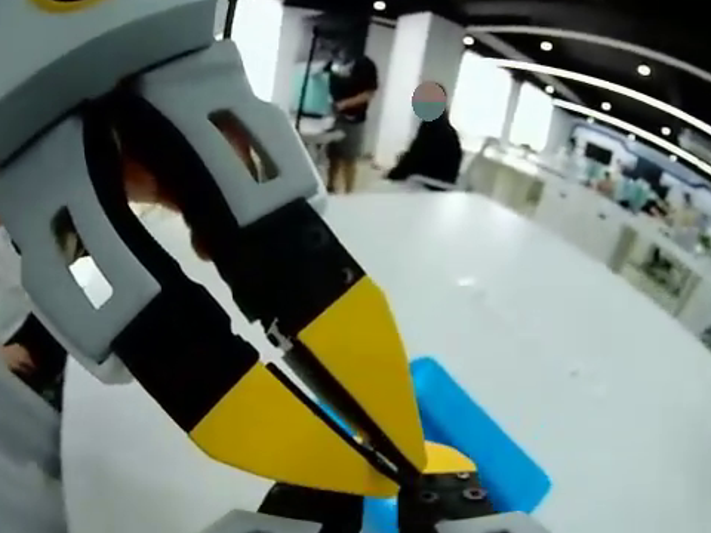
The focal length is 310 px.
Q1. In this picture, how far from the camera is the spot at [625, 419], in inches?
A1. 10.5

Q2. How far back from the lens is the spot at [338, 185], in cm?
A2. 250.5

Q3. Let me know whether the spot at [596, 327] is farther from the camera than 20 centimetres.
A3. yes

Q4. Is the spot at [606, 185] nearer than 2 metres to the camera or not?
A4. no

